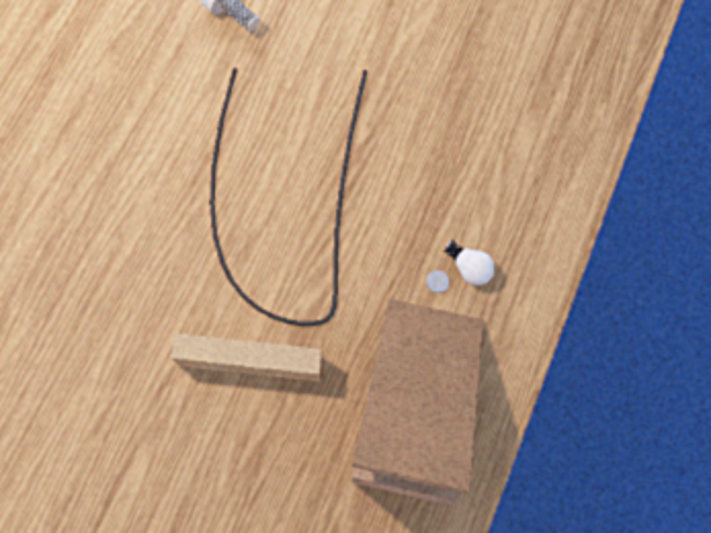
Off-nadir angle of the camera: 15°
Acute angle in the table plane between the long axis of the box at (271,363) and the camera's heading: 87°
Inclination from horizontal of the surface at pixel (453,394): 38°
